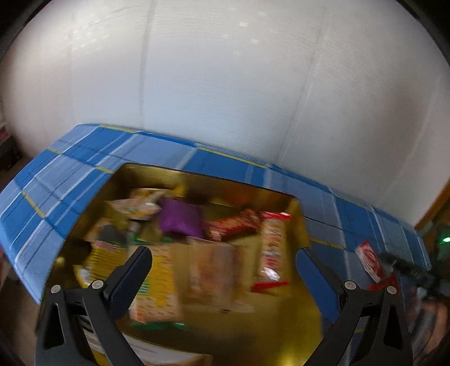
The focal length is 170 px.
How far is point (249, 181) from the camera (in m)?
0.347
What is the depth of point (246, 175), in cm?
35.7
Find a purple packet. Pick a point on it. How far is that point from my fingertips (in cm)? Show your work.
Where the fingertips would meet: pixel (222, 239), depth ≈ 13.1 cm
Purple packet: pixel (179, 216), depth ≈ 21.6 cm
Forward = object depth - fingertip depth = 21.6 - 13.1 = 8.5 cm
Right of the fingertips ≈ -5.7 cm
Down from the fingertips ≈ -0.6 cm
Distance = sqrt(forward^2 + right^2 + down^2) = sqrt(8.5^2 + (-5.7)^2 + (-0.6)^2) = 10.3 cm
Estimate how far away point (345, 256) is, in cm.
24.6
